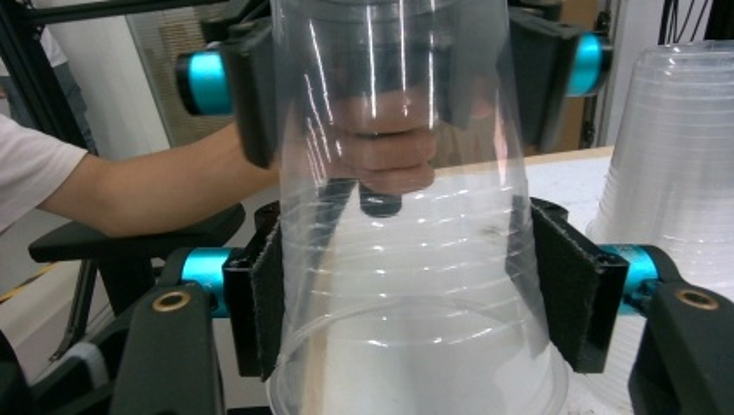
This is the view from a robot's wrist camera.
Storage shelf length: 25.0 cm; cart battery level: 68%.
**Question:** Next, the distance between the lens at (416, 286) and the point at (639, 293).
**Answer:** 0.04 meters.

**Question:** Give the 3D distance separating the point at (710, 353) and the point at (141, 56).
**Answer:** 2.93 meters.

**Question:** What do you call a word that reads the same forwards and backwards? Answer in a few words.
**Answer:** A palindrome

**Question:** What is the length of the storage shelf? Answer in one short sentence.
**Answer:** The storage shelf is 25.0 cm long.

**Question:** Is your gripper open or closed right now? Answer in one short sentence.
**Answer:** It is closed around a clear plastic cup.

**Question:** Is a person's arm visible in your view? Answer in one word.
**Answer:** Yes

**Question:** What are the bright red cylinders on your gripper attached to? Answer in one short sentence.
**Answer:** The cylinders are bright blue, not red, and they are attached to the black gripper parts.

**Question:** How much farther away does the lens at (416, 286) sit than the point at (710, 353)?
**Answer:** 0.03 meters.

